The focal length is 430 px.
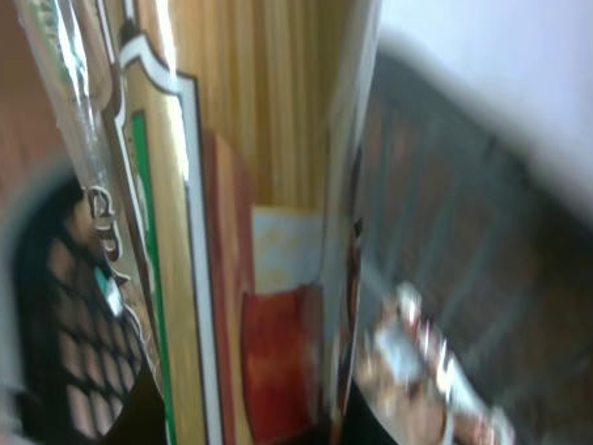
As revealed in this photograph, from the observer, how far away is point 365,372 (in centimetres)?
38.3

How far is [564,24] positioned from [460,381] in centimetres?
30.4

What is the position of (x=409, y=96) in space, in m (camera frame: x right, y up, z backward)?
(0.076, 0.086, -0.299)

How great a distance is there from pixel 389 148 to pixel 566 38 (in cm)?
17.9

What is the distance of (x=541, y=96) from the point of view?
0.410 m

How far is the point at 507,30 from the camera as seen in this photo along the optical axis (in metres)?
0.400

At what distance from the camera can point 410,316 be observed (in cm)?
39.8

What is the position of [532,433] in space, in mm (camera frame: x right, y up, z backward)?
(178, -161, -342)

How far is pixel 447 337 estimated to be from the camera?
0.381 m

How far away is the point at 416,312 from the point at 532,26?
26.8 centimetres

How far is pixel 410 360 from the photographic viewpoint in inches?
14.95

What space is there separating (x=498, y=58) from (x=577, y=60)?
6.4 cm

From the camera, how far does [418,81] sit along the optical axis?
0.291m

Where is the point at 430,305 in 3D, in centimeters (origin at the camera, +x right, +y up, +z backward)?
(11.6, -7.3, -38.9)

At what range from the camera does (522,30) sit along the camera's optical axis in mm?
394

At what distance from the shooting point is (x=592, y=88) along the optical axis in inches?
14.77

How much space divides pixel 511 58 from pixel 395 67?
175 mm
